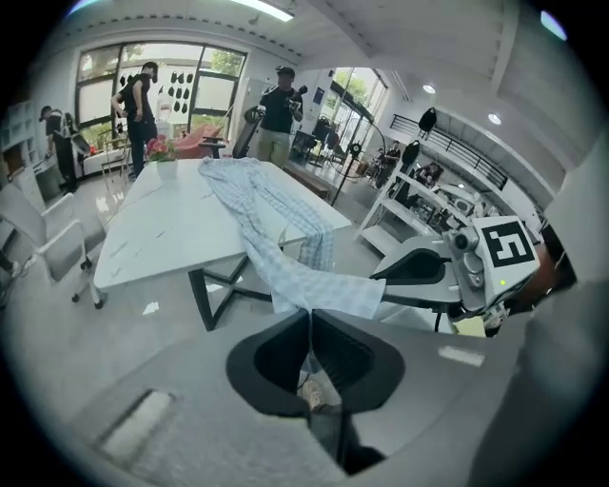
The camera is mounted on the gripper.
Distance of the spot at pixel column 313, row 143 from the lens, in cm? Answer in a sentence.
=> The image puts the spot at pixel column 313, row 143 at a depth of 391.5 centimetres.
The spot at pixel column 416, row 292 further away than the spot at pixel column 416, row 199?
=> No
Could you figure out which of the spot at pixel column 330, row 112 and the spot at pixel column 324, row 354 is farther away? Answer in a sentence.
=> Ranking the spot at pixel column 330, row 112 and the spot at pixel column 324, row 354 by depth, the farther comes out as the spot at pixel column 330, row 112.
